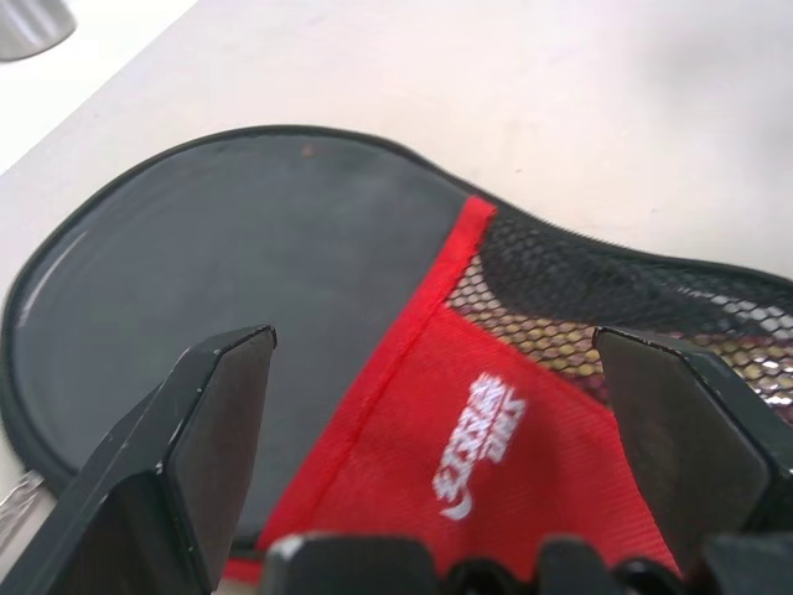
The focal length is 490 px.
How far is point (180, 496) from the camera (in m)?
0.061
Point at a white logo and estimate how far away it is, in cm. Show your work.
Location: (481, 444)
Edge pixels: (441, 514), (505, 383)
Apparent size = sqrt((505 - 441)^2 + (514 - 383)^2) = 146 px
Real size: about 3.8 cm
Depth = focal length * real size / apparent size = 490 * 3.8 / 146 = 12.8 cm
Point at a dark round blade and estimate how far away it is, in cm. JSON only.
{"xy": [249, 273], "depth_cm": 17.2}
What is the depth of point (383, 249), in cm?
17.4
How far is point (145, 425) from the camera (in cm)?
6.4
